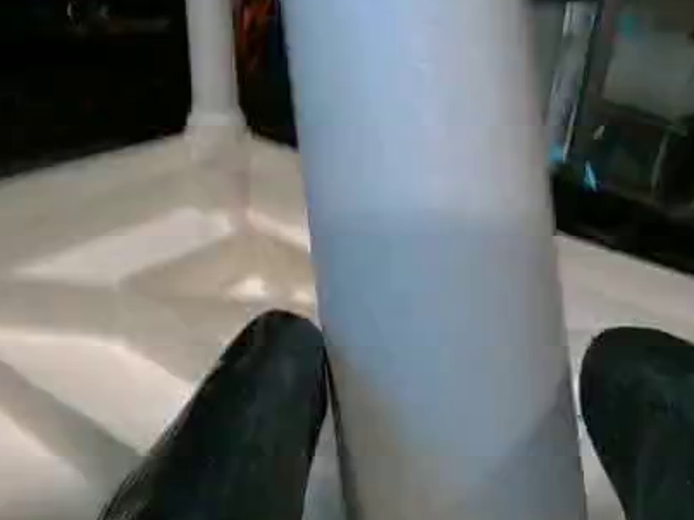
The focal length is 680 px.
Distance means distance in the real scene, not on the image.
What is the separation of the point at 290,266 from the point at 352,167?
1.240 ft

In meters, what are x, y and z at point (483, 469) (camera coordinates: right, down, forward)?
(0.017, 0.026, 0.082)

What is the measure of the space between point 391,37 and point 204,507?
58mm

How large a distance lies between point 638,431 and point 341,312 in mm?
40

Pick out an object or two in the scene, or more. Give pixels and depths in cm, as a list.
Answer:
- tube (429, 309): 8.3 cm

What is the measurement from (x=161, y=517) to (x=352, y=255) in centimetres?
4.0

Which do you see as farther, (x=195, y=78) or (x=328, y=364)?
(x=195, y=78)

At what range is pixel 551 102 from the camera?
218.9 centimetres

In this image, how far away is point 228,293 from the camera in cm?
43.5

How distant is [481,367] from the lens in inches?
3.24

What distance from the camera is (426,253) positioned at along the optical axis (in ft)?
0.274

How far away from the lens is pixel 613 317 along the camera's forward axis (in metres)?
0.408

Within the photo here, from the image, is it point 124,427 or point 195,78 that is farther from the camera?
point 195,78

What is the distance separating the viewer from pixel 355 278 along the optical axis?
0.088m

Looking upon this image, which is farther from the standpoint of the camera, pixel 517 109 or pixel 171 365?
pixel 171 365

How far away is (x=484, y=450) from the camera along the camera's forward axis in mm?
82

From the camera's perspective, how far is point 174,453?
0.230ft

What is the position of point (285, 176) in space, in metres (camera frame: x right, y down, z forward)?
(-0.051, -0.069, 0.576)
